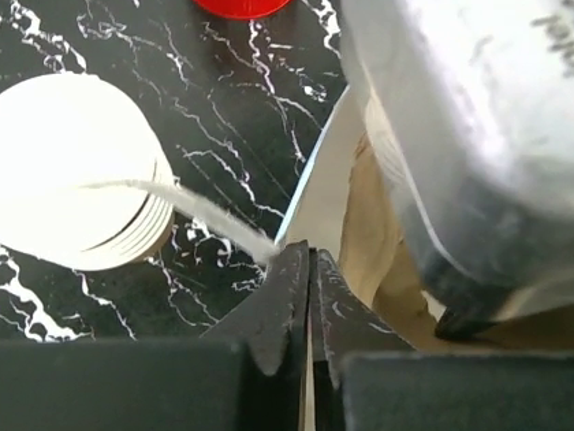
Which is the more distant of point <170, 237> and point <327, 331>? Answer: point <170, 237>
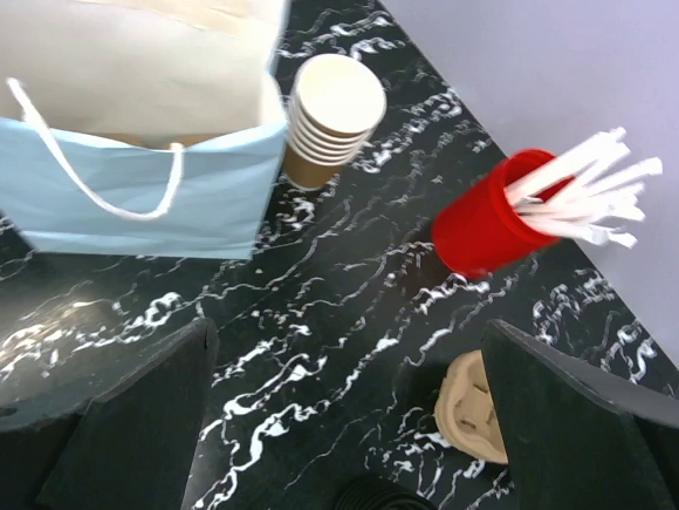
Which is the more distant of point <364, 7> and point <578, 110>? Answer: point <364, 7>
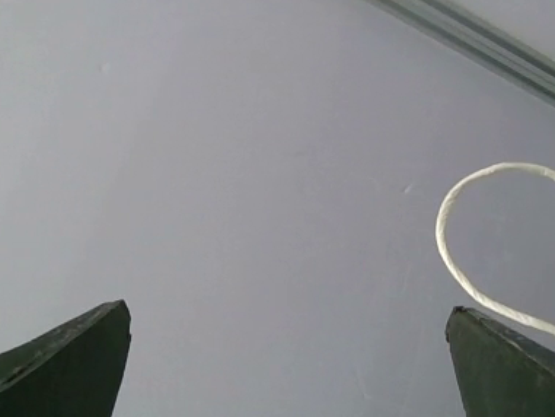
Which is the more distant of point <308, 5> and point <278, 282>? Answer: point <308, 5>
